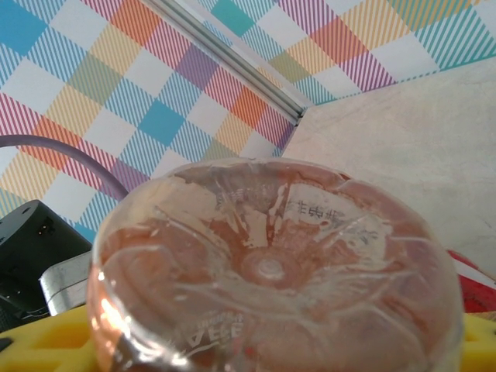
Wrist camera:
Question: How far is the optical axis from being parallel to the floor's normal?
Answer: 67°

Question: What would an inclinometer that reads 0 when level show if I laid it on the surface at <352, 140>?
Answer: 0°

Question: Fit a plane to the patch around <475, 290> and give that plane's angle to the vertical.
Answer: 86°

